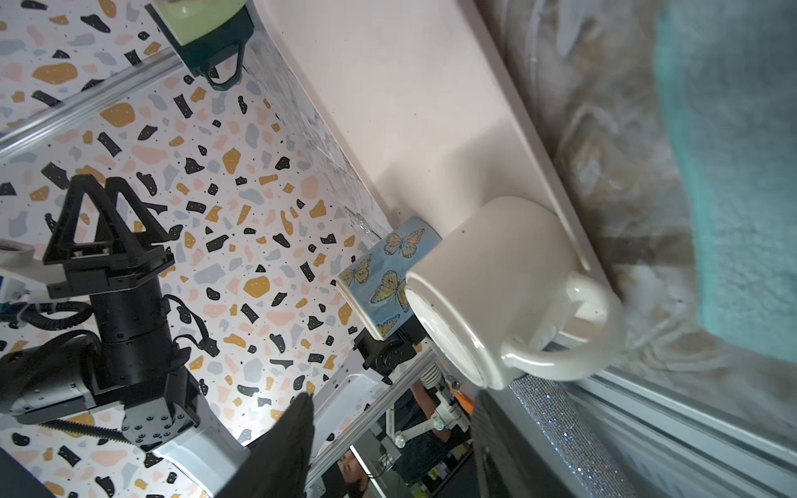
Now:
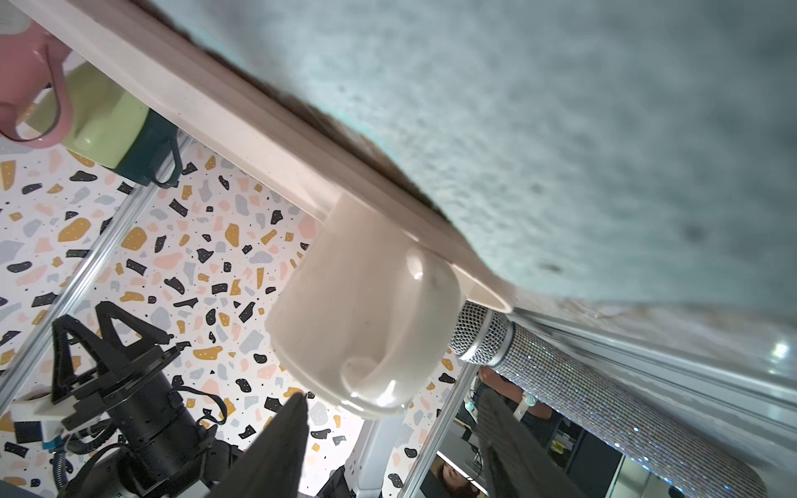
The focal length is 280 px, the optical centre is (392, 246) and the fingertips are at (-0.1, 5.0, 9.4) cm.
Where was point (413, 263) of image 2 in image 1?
[579, 286]
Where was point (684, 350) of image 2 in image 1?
[721, 409]
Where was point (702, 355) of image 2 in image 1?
[737, 415]
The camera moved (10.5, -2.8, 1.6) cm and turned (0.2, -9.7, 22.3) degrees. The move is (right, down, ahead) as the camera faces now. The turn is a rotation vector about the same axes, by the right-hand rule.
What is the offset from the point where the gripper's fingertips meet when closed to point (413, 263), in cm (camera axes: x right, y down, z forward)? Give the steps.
Match in image 1: (579, 286)
Lens distortion: small
Without the rotation = (579, 286) rotated by (-0.2, 9.7, -22.3) degrees = (658, 198)
Disparity in x = 658 − 413 = 245 px
Pixels from centre = 658 − 392 = 266 px
Depth = (focal length × move right − pixels from centre × move ahead) ÷ disparity = (280 × 10.5 − 266 × 1.6) ÷ 245 = (2940 − 425.6) ÷ 245 = 2514.4 ÷ 245 = 10.3 cm
Right of the camera = (x − centre x) × depth ÷ focal length = (413 − 392) × 10.3 ÷ 280 = 0.8 cm
Down from the camera = (y − centre y) × depth ÷ focal length = (263 − 246) × 10.3 ÷ 280 = 0.6 cm
From the fingertips = (right, down, depth) − fingertips = (0.8, 0.6, 10.3) − (-0.1, 5.0, 9.4) = (0.9, -4.4, 0.9) cm
Between the fingers? no
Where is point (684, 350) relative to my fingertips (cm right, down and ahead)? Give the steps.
Match in image 1: (721, 409)
Lens distortion: small
Without the rotation = (721, 409) rotated by (-0.2, 9.7, -22.3) degrees = (919, 270)
Disparity in x = 919 − 684 = 235 px
Pixels from centre = 919 − 392 = 527 px
Depth = (focal length × move right − pixels from centre × move ahead) ÷ disparity = (280 × 10.5 − 527 × 1.6) ÷ 235 = (2940 − 843.2) ÷ 235 = 2096.8 ÷ 235 = 8.9 cm
Right of the camera ≈ 9.3 cm
Down from the camera ≈ 3.1 cm
From the fingertips = (right, down, depth) − fingertips = (9.3, 3.1, 8.9) − (-0.1, 5.0, 9.4) = (9.4, -1.9, -0.5) cm
Between the fingers? no
